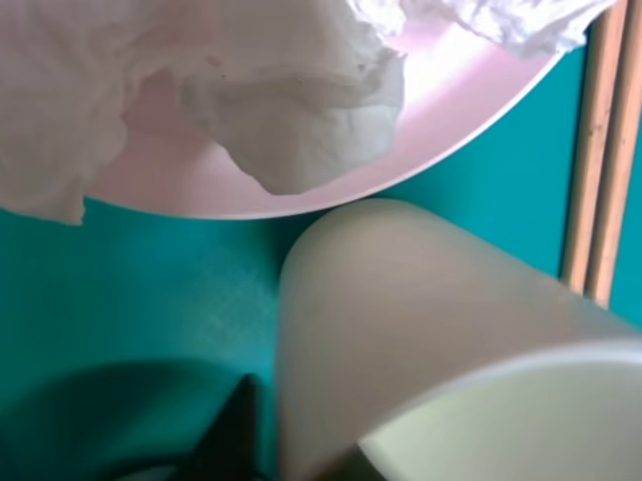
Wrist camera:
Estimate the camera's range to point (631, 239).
0.175 m
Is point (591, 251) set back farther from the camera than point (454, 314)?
Yes
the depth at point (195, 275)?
0.134 m
